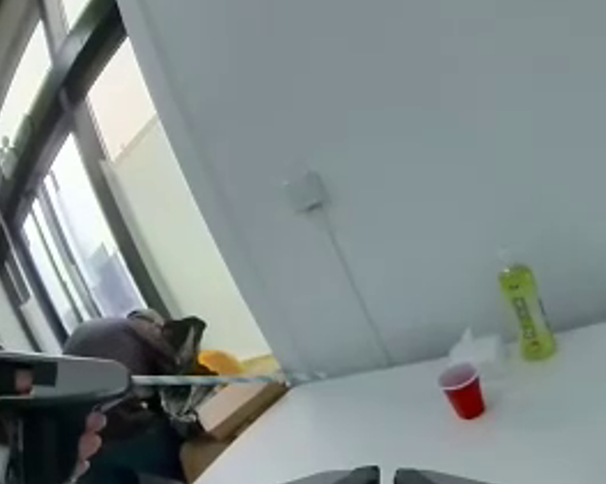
Tell me whether the spot at pixel (132,81) is closer to the camera than the spot at pixel (326,141). Yes or no?

No

Quick one: depth of the spot at pixel (190,167) (mm)?

Around 1095 millimeters

The spot at pixel (376,88) vs the spot at pixel (570,344): is the first one farther from the camera? Yes or no?

Yes

Say the depth of the spot at pixel (482,174). (Unit: mm)

Around 704 millimeters

